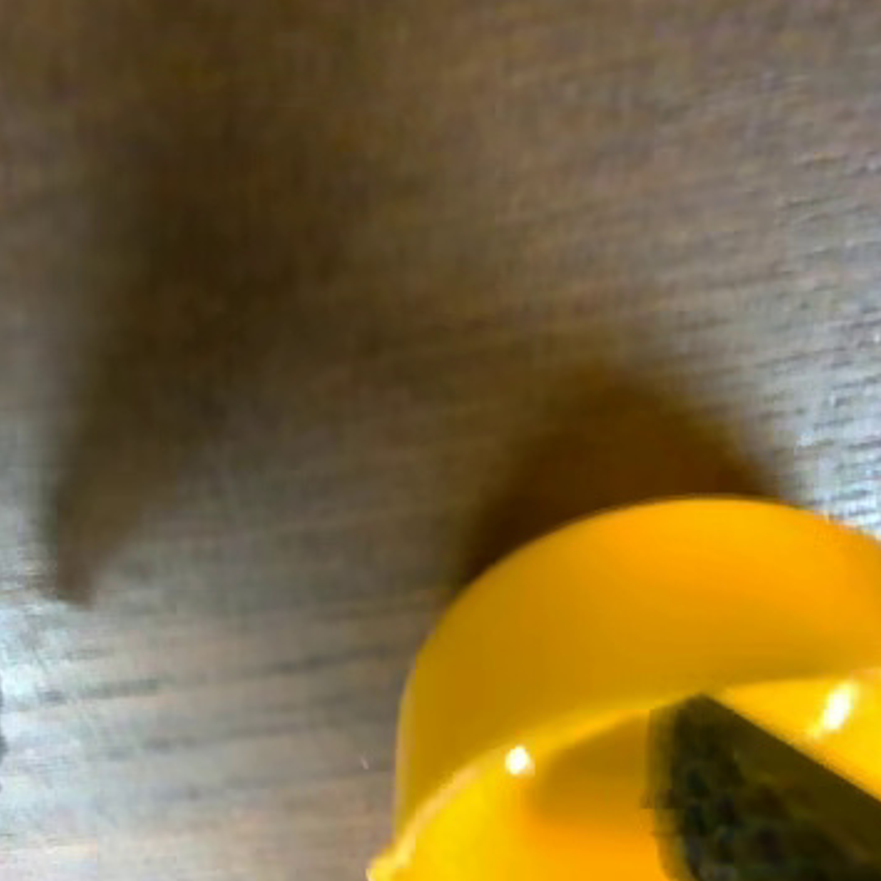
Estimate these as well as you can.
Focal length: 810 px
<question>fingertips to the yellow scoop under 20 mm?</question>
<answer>no</answer>
